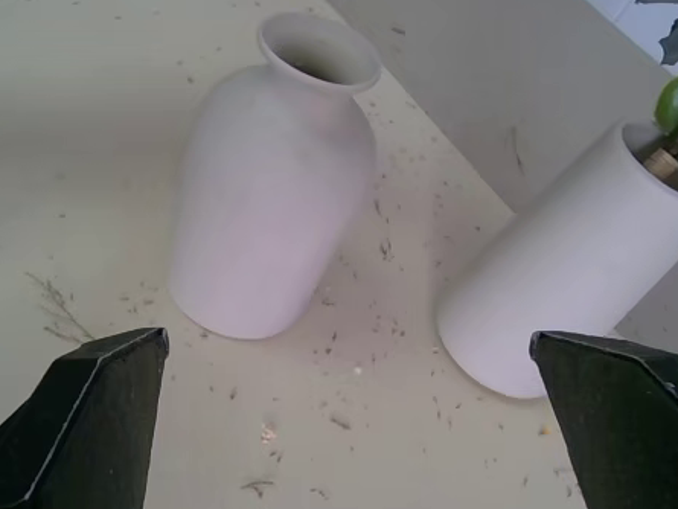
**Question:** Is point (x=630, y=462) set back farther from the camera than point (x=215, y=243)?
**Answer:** No.

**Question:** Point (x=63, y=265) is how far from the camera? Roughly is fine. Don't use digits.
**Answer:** Two hundred eighty-seven millimetres.

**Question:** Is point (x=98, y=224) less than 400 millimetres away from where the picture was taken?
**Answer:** Yes.

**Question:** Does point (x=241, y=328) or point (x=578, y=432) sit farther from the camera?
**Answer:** Point (x=241, y=328).

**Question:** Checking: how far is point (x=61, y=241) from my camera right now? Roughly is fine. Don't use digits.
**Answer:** Two hundred ninety-five millimetres.

